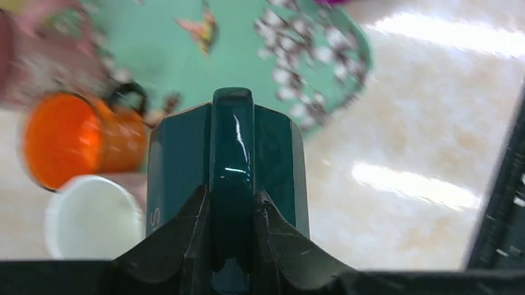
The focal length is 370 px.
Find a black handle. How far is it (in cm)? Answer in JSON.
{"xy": [118, 94], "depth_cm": 31.4}
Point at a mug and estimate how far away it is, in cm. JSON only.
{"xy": [75, 134], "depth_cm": 37.8}
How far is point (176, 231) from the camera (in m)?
0.096
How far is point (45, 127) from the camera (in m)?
0.338
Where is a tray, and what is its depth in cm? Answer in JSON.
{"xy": [200, 9], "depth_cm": 37.1}
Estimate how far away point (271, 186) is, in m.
0.151
